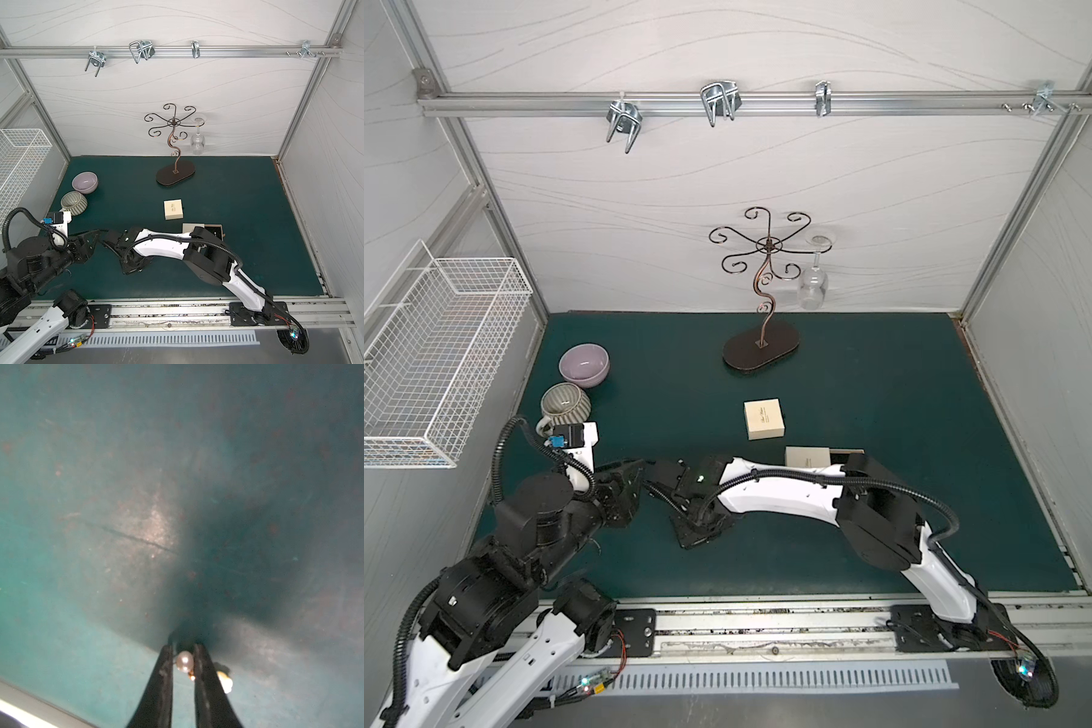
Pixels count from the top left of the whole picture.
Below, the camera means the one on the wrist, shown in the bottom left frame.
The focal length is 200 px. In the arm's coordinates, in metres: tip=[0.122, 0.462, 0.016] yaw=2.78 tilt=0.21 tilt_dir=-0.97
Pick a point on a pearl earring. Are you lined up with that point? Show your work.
Pearl earring: at (184, 661)
Where the gripper would land: (177, 659)
Offset right in the image ≈ 0.003 m
Offset up in the image ≈ 0.002 m
Image right, in the arm's axes = (cos(yaw), sin(yaw)) = (cos(2.78), sin(2.78)) = (-0.935, 0.354)
Image up, in the arm's axes = (-sin(yaw), cos(yaw)) = (-0.354, -0.935)
Move = offset right × image right + offset up × image up = 0.003 × (-0.935, 0.354) + 0.002 × (-0.354, -0.935) = (-0.004, -0.001) m
New position = tip + move = (0.122, 0.462) + (-0.004, -0.001) = (0.118, 0.461) m
Distance to move = √((-0.004)² + (-0.001)²) = 0.004 m
Lined up (within 0.02 m)? 0.004 < 0.02, so yes
